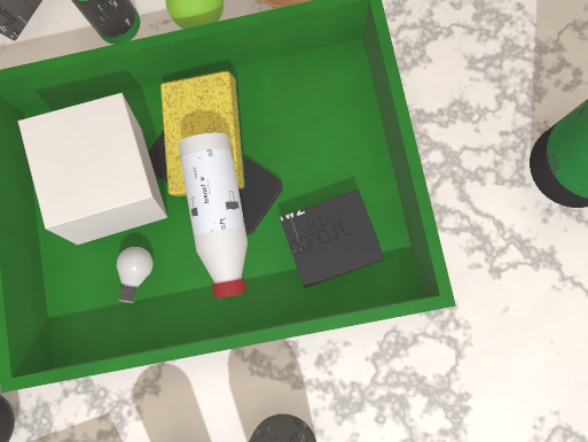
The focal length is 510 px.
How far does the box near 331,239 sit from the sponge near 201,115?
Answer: Approx. 17.7 cm.
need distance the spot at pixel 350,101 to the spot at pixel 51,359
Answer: Approx. 40.6 cm.
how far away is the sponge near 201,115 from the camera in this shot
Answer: Approx. 50.2 cm.
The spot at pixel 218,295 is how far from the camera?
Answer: Approx. 45.2 cm.
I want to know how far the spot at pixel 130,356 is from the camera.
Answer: Approx. 43.6 cm.
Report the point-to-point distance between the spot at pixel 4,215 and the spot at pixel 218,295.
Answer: Approx. 22.2 cm.
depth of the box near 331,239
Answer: Approx. 49.1 cm.
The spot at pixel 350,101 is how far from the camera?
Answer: Approx. 53.9 cm.
